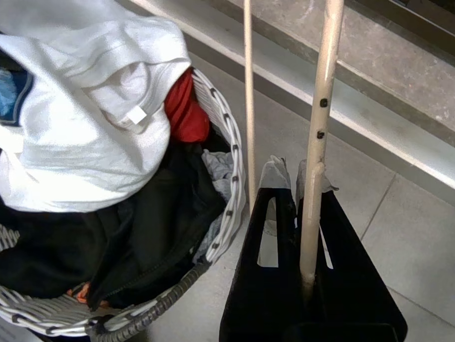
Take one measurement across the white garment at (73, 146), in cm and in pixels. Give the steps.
Real size ≈ 17.3 cm
Edges: (61, 31), (80, 211)
Apparent size = √((80 − 61)² + (211 − 31)²) = 181 px
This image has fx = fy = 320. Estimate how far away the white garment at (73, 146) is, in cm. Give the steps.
Distance = focal length × real size ÷ apparent size = 320 × 17.3 ÷ 181 = 30.6 cm
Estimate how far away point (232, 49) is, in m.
0.68
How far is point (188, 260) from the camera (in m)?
0.35
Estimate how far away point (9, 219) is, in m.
0.41
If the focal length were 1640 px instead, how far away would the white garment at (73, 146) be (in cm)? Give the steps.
Distance = focal length × real size ÷ apparent size = 1640 × 17.3 ÷ 181 = 156.8 cm
